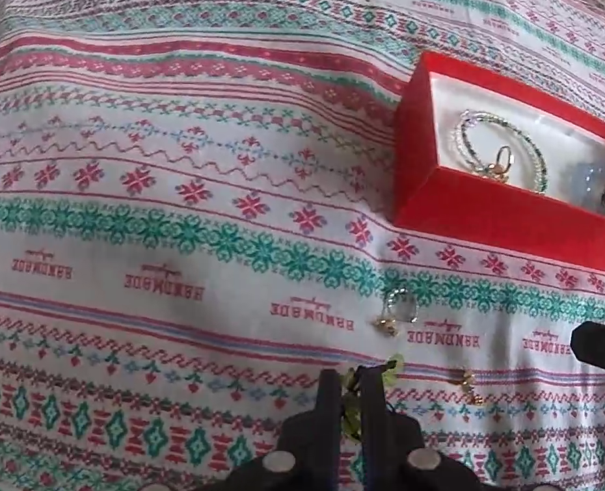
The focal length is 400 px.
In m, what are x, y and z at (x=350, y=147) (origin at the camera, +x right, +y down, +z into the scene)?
(0.026, -0.056, 0.223)

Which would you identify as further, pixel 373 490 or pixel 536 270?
pixel 536 270

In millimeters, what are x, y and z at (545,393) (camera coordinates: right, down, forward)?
(130, 79, 177)

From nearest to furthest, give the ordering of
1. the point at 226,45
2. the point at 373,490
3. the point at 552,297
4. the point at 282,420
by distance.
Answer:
the point at 373,490 → the point at 282,420 → the point at 552,297 → the point at 226,45

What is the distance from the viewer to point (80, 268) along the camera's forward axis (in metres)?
0.17

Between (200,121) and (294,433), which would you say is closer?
(294,433)

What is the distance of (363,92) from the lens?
24.3 centimetres

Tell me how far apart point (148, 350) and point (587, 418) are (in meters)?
0.24

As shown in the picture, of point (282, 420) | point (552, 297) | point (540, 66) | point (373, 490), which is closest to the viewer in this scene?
point (373, 490)

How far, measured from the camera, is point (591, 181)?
20.7 centimetres

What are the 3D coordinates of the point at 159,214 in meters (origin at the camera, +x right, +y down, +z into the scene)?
(-0.065, -0.015, 0.174)

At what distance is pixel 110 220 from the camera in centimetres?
17.2

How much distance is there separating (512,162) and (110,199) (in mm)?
213

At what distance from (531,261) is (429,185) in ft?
0.31

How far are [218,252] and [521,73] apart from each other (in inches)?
11.04

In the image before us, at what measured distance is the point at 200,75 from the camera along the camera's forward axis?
0.740 feet

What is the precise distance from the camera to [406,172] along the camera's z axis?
0.21 meters

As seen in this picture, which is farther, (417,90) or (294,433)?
(417,90)

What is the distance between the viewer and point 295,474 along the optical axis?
0.07 metres

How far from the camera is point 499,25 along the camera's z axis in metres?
0.31

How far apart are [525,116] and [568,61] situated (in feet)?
0.67

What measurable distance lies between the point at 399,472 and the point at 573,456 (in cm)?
17.0

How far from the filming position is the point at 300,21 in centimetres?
25.2
